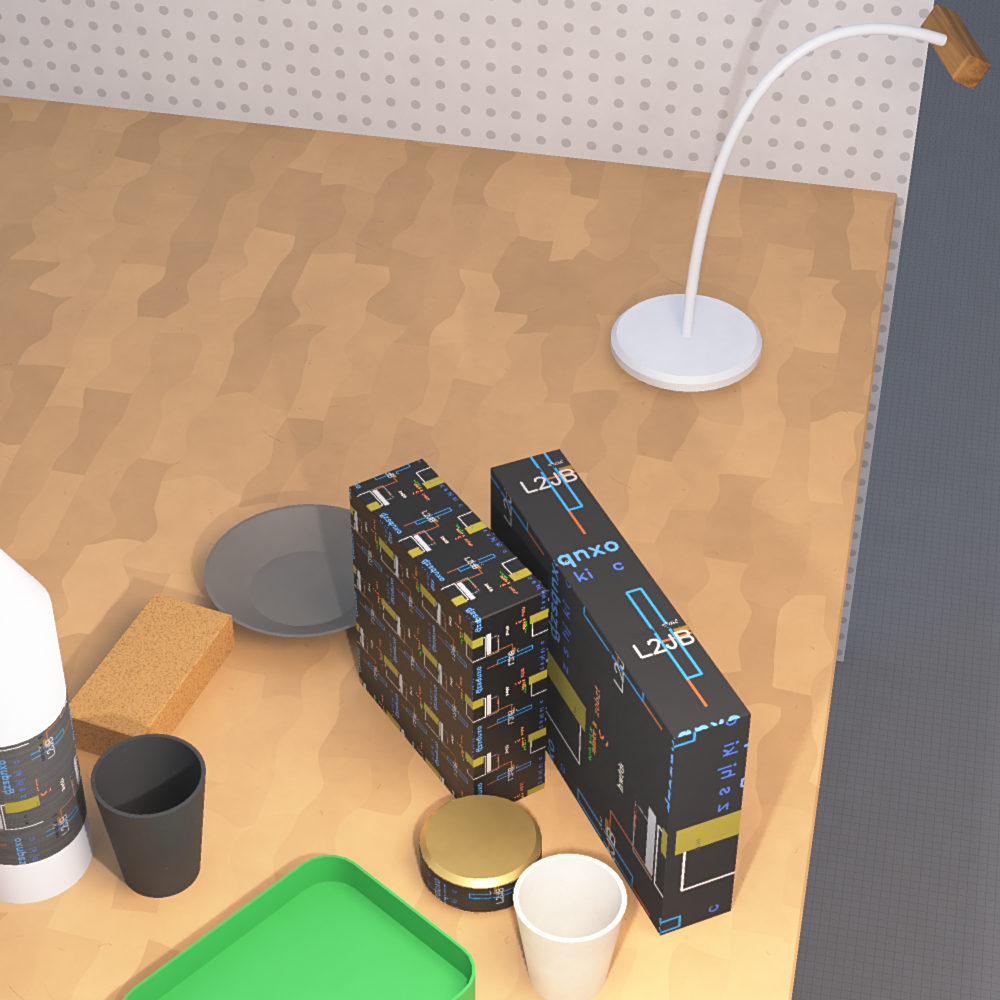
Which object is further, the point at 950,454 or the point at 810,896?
the point at 950,454

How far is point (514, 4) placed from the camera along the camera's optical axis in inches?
87.43

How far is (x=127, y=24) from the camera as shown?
7.627 feet

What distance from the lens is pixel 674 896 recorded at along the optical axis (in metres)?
1.530

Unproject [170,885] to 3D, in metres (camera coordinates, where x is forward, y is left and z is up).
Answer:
(1.569, 0.227, -0.266)

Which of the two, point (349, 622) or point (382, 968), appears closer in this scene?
point (382, 968)

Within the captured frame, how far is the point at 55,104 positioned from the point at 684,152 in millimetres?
667

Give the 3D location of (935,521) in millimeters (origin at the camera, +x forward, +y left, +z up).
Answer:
(2879, -551, -27)

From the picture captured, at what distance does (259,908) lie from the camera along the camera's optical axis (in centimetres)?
154.7

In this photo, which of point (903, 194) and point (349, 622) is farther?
point (903, 194)

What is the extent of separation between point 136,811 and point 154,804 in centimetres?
1.3

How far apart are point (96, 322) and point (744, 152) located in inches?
26.27

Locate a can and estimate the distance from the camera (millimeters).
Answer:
(478, 852), 1563 millimeters

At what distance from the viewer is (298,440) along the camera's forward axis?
77.37 inches

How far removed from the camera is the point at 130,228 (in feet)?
7.277

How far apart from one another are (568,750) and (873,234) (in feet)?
2.593

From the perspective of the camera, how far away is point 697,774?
1.459 metres

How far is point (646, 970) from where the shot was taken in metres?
1.530
